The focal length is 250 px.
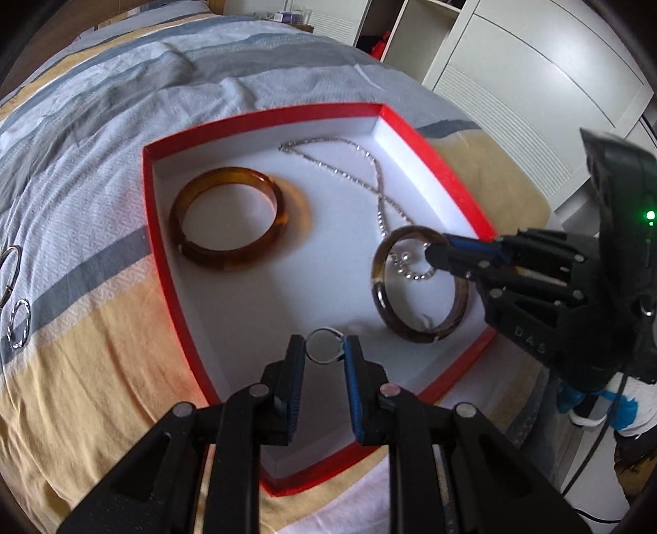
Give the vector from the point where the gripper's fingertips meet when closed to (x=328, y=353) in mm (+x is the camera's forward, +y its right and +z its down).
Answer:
(2, 2, 7)

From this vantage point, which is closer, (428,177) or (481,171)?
(428,177)

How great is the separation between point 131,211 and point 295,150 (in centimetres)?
13.6

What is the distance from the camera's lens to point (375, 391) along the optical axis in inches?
3.11

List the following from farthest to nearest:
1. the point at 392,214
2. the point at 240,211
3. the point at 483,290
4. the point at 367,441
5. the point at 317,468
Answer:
1. the point at 392,214
2. the point at 240,211
3. the point at 483,290
4. the point at 317,468
5. the point at 367,441

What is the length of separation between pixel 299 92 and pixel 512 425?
369mm

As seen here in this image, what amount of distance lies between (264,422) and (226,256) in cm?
9.4

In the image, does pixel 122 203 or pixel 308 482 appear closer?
pixel 308 482

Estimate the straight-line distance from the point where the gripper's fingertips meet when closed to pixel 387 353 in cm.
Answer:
4.0

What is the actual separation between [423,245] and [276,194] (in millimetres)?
112

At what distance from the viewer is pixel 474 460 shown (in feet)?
0.14

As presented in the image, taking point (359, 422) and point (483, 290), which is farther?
point (483, 290)

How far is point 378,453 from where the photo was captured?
4.29 inches

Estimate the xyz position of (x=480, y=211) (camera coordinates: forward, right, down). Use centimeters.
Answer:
(15.9, 11.7, -4.9)

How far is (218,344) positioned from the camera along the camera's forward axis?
0.12m

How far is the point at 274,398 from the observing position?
0.07m

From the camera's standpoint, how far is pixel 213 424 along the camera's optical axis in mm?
64

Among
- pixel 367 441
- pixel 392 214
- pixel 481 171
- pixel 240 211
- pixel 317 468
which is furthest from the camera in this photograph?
pixel 481 171

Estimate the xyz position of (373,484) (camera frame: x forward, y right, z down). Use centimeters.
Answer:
(9.7, 2.5, 10.9)

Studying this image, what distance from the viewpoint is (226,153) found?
0.529ft

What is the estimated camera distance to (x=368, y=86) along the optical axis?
0.27 m

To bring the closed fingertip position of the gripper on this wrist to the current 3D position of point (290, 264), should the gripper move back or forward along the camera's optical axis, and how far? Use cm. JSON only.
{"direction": "forward", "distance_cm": 1.9}

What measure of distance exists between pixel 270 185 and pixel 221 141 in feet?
0.17

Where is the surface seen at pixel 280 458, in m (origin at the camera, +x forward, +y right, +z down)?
(0.106, -0.024, 0.095)

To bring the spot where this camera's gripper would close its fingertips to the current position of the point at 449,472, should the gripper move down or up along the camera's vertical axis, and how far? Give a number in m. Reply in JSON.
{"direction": "down", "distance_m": 0.020}

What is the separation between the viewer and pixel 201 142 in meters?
0.14

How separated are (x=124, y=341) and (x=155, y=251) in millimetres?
57
